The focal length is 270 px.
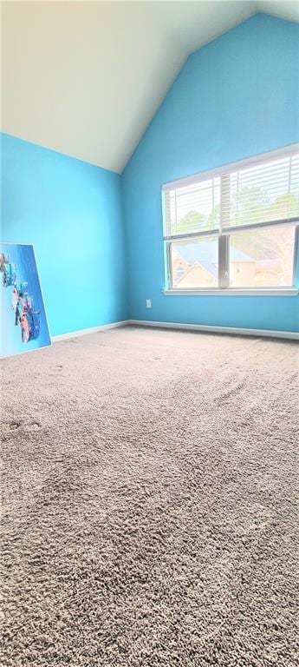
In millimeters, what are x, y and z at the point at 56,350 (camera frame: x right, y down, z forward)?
(-964, 176, 2814)

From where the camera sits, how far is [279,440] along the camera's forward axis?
1186 millimetres

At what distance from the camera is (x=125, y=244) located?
407 centimetres

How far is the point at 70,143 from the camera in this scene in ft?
9.96

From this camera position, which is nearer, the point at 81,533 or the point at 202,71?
the point at 81,533

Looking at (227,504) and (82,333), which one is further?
(82,333)

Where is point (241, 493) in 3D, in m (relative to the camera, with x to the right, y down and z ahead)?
(0.31, 0.55, 0.92)

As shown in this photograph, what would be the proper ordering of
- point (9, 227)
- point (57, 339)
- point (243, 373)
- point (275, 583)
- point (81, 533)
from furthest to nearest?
point (57, 339) → point (9, 227) → point (243, 373) → point (81, 533) → point (275, 583)

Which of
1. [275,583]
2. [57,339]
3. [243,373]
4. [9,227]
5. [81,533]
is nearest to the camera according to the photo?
[275,583]

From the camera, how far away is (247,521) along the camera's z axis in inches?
32.2

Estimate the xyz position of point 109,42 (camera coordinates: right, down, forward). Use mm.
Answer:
(-356, -2597, 2418)

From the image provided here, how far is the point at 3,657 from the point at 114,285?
12.1 feet

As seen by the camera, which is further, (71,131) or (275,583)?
(71,131)

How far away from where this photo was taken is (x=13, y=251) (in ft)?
8.95

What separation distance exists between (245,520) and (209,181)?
127 inches

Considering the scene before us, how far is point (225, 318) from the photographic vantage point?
3221 millimetres

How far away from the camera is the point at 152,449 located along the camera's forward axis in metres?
1.16

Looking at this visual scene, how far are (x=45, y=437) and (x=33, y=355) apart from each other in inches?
60.5

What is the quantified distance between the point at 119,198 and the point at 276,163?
2.13 meters

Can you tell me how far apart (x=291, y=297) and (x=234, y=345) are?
76 centimetres

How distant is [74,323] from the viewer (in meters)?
3.45

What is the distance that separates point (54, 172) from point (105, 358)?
2.22 meters

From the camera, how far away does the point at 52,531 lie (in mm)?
818
